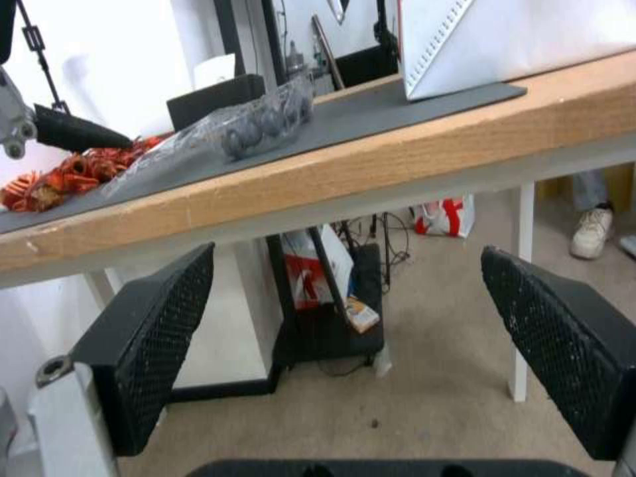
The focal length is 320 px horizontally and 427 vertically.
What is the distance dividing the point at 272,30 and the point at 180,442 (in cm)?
126.9

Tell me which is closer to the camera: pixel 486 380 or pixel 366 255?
pixel 486 380

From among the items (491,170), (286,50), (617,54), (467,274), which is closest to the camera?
(491,170)

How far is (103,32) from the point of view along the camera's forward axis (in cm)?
88.7

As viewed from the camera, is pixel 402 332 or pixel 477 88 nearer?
pixel 477 88

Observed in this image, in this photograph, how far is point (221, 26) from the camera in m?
0.978

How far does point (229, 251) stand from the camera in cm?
104.2

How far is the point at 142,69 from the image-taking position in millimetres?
869

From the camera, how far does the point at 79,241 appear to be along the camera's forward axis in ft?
0.902

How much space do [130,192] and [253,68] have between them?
3.208 feet

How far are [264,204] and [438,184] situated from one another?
12.4 centimetres

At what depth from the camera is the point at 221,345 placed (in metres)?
1.168

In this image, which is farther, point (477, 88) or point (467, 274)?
point (467, 274)

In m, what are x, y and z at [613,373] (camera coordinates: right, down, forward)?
(0.062, 0.021, 0.067)

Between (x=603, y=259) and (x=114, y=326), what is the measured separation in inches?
68.28

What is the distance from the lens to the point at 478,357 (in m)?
1.086

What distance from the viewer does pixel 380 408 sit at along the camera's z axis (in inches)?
40.30

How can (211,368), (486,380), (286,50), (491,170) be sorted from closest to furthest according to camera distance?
(491,170) → (486,380) → (211,368) → (286,50)

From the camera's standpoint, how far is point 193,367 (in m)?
1.219

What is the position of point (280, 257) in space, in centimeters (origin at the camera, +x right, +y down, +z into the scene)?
(-14.1, 5.5, 121.9)

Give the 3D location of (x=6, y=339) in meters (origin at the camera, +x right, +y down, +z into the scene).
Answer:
(-1.136, 0.276, 1.173)

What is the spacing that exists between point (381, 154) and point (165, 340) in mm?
166

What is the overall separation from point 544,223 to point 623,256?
34.8 cm
